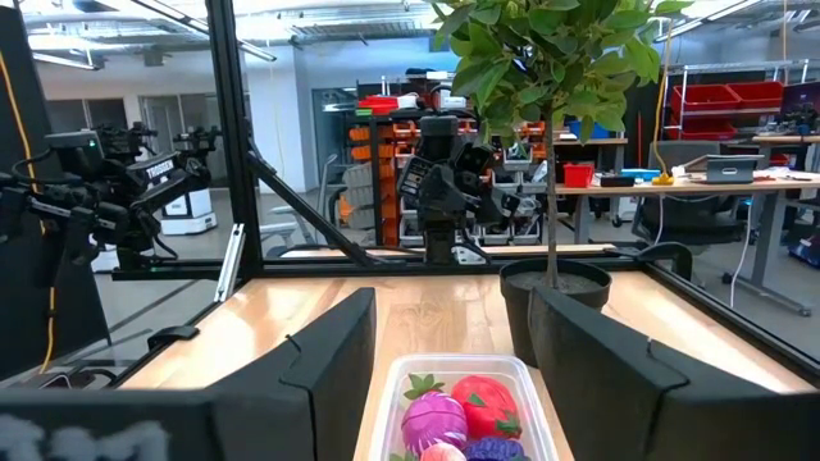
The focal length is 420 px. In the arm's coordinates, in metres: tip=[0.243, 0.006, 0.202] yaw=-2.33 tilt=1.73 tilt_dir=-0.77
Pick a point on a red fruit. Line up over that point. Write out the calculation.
Red fruit: pixel (479, 392)
Going straight down, the gripper lands: below the image
Offset right in the image ~ 0.042 m
Offset up in the image ~ 0.215 m
Image right, in the arm's axes = (cos(yaw), sin(yaw)) = (cos(-2.33), sin(-2.33)) = (-0.688, -0.725)
Image up, in the arm's axes = (-sin(yaw), cos(yaw)) = (0.725, -0.688)
Move = offset right * image right + offset up * image up = 0.042 * (-0.688, -0.725) + 0.215 * (0.725, -0.688) = (0.127, -0.178) m
New position = tip + move = (0.243, 0.006) + (0.127, -0.178) = (0.370, -0.172) m
Distance to move = sqrt(0.127**2 + (-0.178)**2) = 0.219 m
Already lined up (within 0.02 m)? 0.219 >= 0.02, so no
